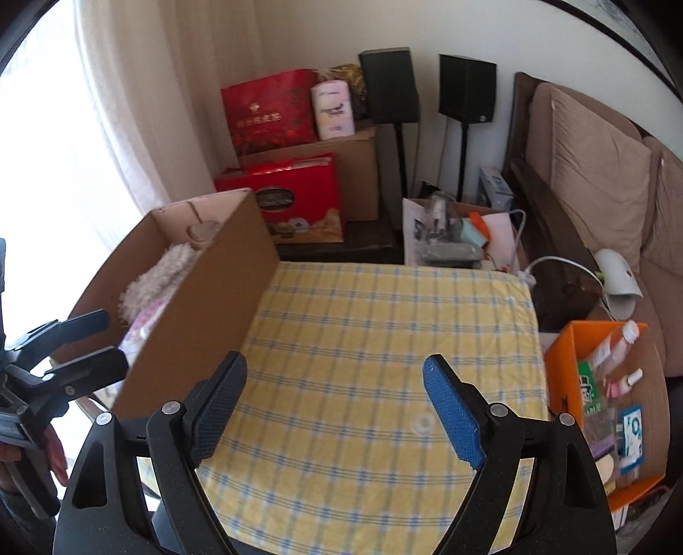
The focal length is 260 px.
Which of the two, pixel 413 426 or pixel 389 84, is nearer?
pixel 413 426

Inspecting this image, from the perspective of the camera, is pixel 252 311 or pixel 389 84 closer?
pixel 252 311

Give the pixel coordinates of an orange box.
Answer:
(567, 362)

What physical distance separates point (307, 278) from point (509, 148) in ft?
2.962

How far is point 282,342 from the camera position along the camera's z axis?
32.8cm

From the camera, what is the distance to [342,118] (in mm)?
582

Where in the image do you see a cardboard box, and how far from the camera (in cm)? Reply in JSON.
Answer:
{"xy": [204, 294], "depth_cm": 25.2}

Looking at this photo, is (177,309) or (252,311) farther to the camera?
(252,311)

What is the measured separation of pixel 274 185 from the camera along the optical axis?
1.958ft

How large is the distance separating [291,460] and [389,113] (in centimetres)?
77.2

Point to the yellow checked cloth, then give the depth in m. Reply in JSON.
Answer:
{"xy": [383, 333], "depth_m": 0.316}

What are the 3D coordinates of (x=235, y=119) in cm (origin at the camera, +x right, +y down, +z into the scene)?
(-25.4, -42.1, 54.4)

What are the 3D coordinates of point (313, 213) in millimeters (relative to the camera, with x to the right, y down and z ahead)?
(-53, -179, 654)

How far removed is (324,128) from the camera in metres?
0.604

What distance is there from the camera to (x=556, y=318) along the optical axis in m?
0.383

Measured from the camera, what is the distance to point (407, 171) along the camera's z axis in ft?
2.816

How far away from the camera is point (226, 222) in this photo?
28.0cm

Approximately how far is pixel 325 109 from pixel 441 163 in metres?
0.526

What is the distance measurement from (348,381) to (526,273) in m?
0.474

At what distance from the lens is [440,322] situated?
0.311 metres
